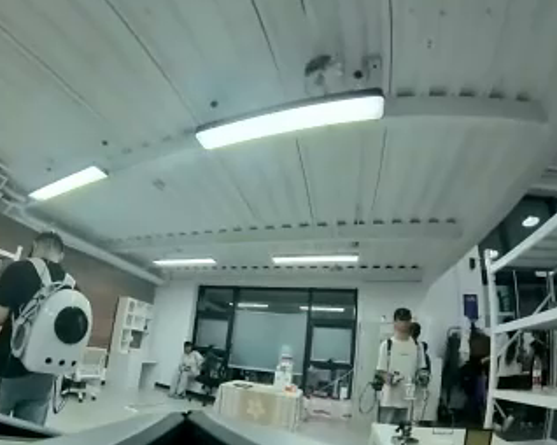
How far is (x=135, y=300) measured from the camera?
15.695 feet

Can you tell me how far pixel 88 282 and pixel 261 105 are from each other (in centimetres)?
422.5

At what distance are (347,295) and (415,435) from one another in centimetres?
385.1

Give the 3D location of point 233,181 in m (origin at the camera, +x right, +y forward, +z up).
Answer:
(-0.456, 2.822, 0.443)

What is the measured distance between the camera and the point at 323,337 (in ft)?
15.583

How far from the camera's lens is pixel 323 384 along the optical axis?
171.89 inches

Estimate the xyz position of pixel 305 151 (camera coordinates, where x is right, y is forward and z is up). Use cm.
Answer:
(24.5, 241.3, 61.6)

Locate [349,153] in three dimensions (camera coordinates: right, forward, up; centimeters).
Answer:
(62.1, 241.3, 60.0)

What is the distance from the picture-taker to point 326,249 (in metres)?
4.405

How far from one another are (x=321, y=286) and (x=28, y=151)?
5.046 metres

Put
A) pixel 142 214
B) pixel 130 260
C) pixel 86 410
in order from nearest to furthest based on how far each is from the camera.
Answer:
pixel 86 410, pixel 142 214, pixel 130 260

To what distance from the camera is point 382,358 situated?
7.952ft

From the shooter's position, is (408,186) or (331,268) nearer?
(408,186)

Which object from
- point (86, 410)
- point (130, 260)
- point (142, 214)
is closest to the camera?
point (86, 410)

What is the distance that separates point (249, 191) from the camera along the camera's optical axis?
3003 millimetres

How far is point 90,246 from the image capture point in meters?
3.649

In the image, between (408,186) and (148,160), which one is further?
(408,186)

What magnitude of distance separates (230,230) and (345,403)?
357.3 centimetres

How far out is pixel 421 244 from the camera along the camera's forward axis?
391.8cm

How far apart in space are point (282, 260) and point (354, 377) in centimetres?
245.3

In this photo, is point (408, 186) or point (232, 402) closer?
point (232, 402)

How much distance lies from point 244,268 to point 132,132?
387.8cm

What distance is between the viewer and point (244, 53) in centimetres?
158.6
